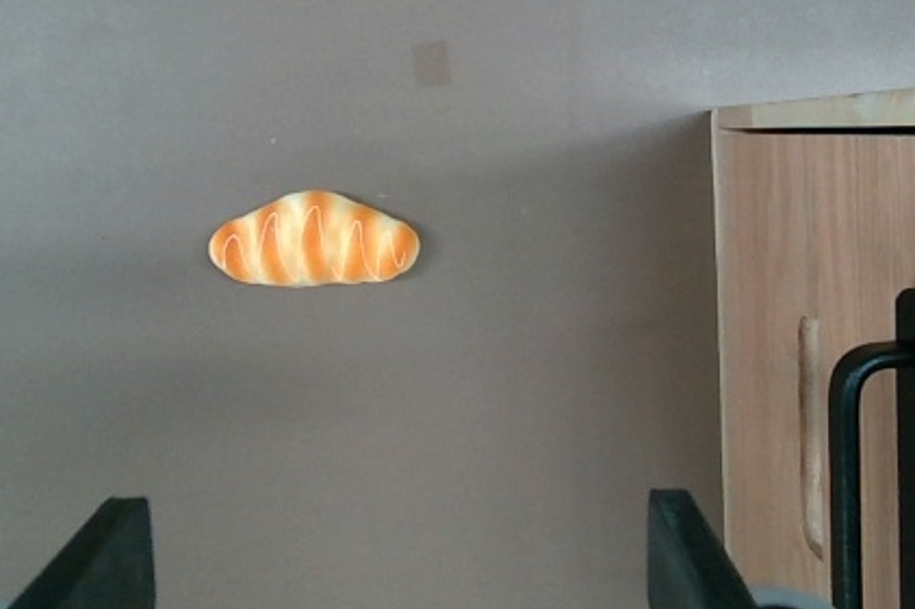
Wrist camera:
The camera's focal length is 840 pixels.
Q: Based on the wrist camera image, which vertical direction must the end effector shift to point directly at the slim black bar handle at pixel (909, 471)?
Down
How far in front of the tool tip does the top drawer at pixel (853, 382) sit along the gripper's axis, ignoring sideways offset?
13.7 cm
For alignment with the slim black bar handle at pixel (909, 471), is a rightward move of the end effector required?
Yes
Is the gripper to the left of the top drawer at pixel (853, 382) in the image?
Yes
How far must the end effector move forward until its tips are level with the slim black bar handle at pixel (909, 471)?
14.5 cm
